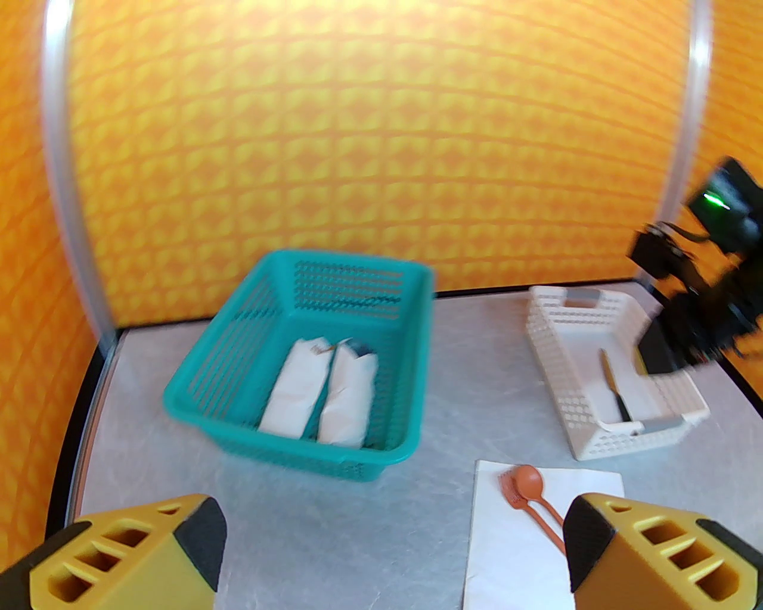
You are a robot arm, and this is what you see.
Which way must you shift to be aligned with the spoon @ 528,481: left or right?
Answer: right
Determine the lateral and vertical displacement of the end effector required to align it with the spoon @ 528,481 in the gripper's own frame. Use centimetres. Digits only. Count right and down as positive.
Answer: 17.3, 25.9
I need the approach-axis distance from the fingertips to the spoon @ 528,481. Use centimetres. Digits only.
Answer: 20.4
